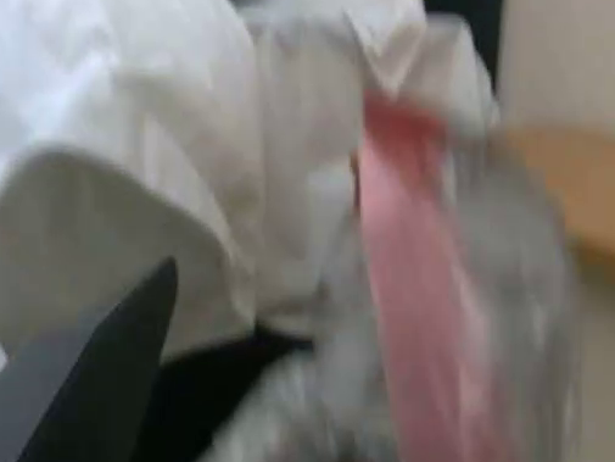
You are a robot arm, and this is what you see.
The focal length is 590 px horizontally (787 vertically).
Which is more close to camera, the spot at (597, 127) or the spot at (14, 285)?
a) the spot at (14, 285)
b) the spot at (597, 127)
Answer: a
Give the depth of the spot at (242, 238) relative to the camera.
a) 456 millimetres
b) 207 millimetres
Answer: a
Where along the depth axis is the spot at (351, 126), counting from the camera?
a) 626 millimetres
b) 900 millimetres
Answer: a
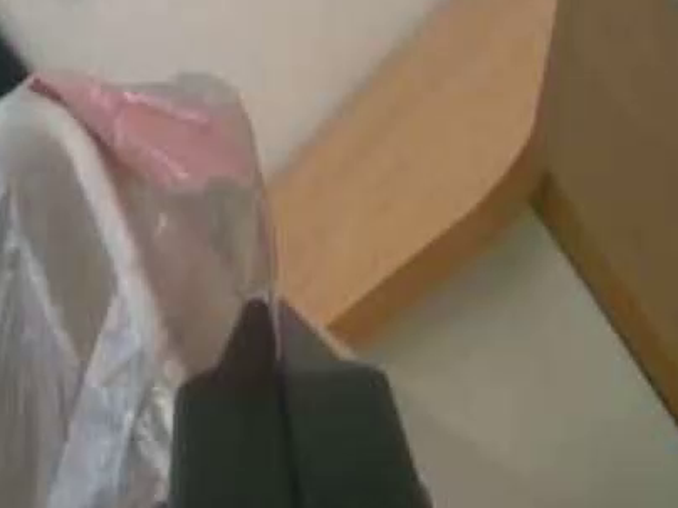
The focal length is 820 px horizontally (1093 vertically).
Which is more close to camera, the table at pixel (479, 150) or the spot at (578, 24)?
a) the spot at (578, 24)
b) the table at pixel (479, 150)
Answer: b
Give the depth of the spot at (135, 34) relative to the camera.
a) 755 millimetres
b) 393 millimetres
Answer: a
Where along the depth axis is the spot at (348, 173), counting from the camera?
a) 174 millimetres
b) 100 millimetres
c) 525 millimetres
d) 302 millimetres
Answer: c
